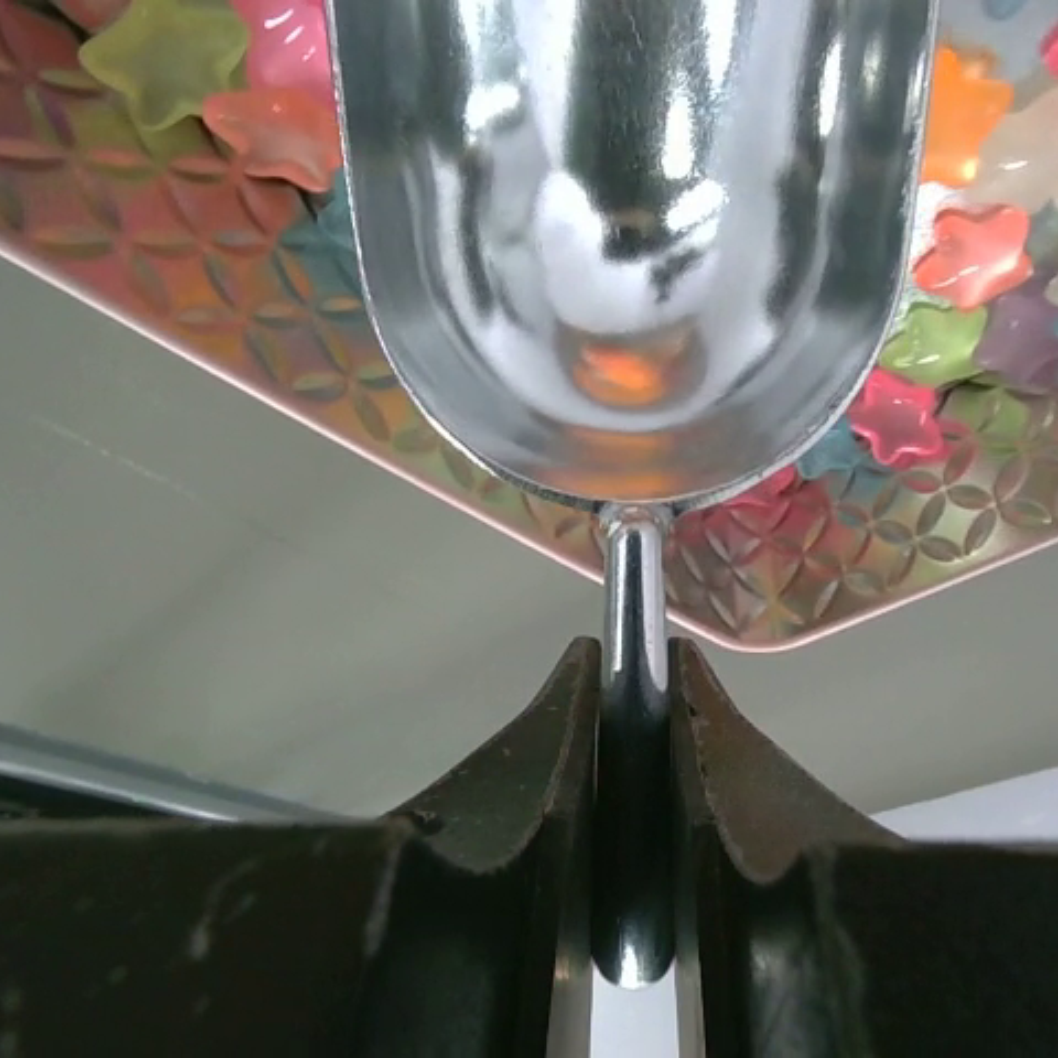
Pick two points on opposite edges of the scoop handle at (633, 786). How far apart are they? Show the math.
Actual span: about 6.1 cm
Endpoints: (633, 508), (633, 986)
Span in pixels = 986 - 508 = 478 px
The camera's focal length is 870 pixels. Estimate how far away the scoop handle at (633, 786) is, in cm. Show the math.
Distance = focal length * actual span / span in pixels = 870 * 6.1 / 478 = 11.1 cm
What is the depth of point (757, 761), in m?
0.09
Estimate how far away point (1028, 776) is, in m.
0.41
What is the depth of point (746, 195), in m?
0.10
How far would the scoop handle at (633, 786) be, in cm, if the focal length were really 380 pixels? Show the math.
Distance = focal length * actual span / span in pixels = 380 * 6.1 / 478 = 4.8 cm
